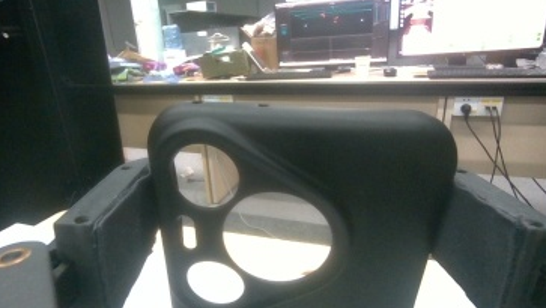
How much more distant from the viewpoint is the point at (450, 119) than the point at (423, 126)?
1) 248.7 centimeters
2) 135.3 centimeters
2)
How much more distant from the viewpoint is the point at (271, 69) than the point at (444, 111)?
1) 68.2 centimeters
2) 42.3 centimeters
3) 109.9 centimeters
2)
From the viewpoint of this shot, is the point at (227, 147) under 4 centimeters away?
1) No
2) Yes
1)
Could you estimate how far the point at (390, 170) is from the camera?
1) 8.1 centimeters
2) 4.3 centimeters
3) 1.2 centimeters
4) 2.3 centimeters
1)
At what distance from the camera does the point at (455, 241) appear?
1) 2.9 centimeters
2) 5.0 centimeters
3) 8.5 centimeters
3)
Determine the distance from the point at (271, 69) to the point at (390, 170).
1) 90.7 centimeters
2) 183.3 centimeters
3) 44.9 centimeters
2)
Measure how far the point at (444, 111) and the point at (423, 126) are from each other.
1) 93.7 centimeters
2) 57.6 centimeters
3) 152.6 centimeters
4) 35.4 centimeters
3)
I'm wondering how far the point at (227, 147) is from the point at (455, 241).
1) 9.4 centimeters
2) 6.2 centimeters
2)
